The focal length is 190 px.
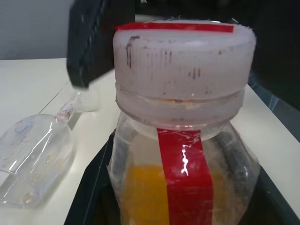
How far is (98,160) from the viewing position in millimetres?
67

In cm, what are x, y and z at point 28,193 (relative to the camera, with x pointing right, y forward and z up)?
(-13.0, 19.4, -8.7)

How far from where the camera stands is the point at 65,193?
0.19 metres

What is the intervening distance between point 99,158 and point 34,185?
0.601 feet

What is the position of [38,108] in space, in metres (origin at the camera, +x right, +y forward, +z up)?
(-0.209, 0.342, 0.008)

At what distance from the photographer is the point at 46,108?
34.2cm

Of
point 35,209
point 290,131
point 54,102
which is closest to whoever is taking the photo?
point 35,209

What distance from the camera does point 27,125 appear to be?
0.755 feet

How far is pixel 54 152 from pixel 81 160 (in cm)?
3.7

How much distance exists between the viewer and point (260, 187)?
0.200 ft

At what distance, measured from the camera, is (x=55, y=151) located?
0.23 metres

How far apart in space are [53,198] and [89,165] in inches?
6.32

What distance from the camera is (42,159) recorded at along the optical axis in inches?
8.62

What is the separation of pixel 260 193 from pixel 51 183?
0.691 feet

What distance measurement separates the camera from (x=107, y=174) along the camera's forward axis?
63 mm

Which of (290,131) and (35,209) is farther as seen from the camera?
(290,131)

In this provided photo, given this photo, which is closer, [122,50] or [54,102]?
[122,50]
